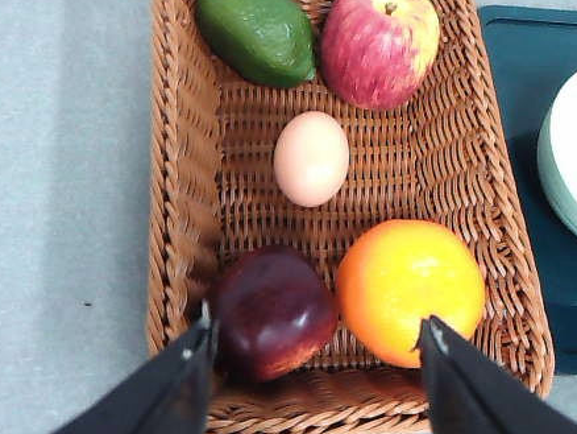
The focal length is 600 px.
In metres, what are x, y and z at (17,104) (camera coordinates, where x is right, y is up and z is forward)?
(-0.164, 0.068, 0.373)

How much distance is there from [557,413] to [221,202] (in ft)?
0.941

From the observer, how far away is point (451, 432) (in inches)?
4.08

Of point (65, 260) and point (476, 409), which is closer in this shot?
point (476, 409)

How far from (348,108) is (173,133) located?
133mm

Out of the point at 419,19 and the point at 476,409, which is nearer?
the point at 476,409

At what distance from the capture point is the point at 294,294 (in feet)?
0.935

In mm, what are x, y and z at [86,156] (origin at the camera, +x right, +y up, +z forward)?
(-121, 37, 368)

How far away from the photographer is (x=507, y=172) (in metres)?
0.336

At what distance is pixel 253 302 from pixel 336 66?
0.510 feet

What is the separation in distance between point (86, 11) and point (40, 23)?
3.0cm

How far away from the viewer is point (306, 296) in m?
0.287

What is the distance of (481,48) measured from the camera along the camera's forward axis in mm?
363

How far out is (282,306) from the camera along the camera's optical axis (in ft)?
0.927

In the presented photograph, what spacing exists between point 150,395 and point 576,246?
0.371m

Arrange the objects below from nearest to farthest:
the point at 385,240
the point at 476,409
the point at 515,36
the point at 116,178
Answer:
the point at 476,409 → the point at 385,240 → the point at 116,178 → the point at 515,36

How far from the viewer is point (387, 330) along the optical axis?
296 mm

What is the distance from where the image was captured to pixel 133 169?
370 millimetres

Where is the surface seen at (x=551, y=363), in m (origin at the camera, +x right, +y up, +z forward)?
(0.133, -0.074, 0.301)

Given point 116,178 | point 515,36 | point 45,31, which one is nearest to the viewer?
point 116,178

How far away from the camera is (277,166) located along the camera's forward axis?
34.6 cm

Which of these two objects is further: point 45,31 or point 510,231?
point 45,31

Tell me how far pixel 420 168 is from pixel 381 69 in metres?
0.077
